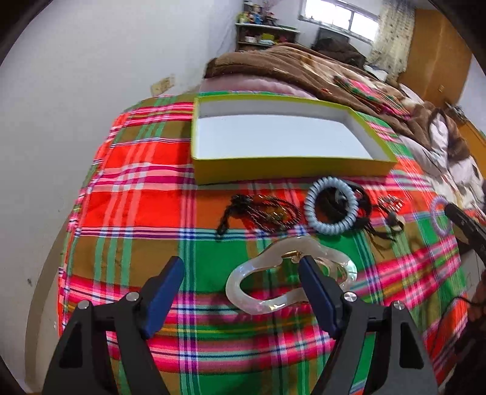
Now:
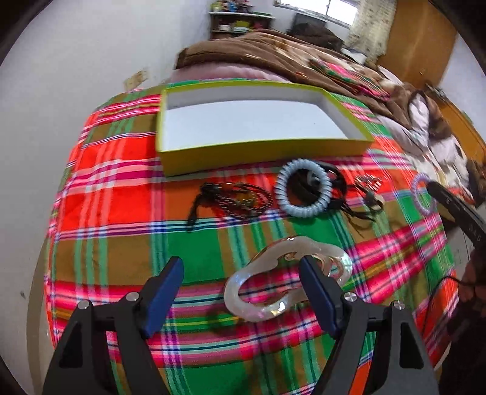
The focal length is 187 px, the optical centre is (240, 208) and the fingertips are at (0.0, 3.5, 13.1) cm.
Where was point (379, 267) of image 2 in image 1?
[396, 287]
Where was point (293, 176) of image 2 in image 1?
[322, 194]
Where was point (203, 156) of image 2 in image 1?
[234, 167]
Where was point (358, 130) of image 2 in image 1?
[382, 150]
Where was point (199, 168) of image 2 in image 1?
[231, 179]
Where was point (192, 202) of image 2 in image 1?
[223, 212]
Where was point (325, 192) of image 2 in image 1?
[352, 211]
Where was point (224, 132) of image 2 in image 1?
[255, 146]
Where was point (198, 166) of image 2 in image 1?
[230, 176]
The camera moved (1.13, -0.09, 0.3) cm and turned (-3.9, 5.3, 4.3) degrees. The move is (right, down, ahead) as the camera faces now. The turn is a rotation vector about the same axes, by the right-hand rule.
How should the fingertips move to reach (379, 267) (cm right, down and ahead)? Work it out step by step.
Same point in image 1: (396, 287)
Lens distortion: too large to triangulate
Depth ≈ 14.5 cm
Right of the camera ≈ 14.2 cm
Down from the camera ≈ 6.0 cm
Offset = (right, down, depth) − fingertips = (14.2, 6.0, 14.5) − (0.0, 3.5, 13.1) = (14.2, 2.5, 1.4) cm
Is that point where the fingertips would close? no
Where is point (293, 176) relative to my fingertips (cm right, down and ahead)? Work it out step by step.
Same point in image 1: (322, 194)
Lens distortion: small
Without the rotation = (322, 194) rotated by (3.9, -5.3, -4.3) degrees = (301, 177)
Disparity in x = 301 − 293 = 8 px, too small to triangulate
Depth ≈ 17.4 cm
Right of the camera ≈ 5.1 cm
Down from the camera ≈ -3.1 cm
Offset = (right, down, depth) − fingertips = (5.1, -3.1, 17.4) − (0.0, 3.5, 13.1) = (5.1, -6.6, 4.3) cm
Is that point where the fingertips would close? no
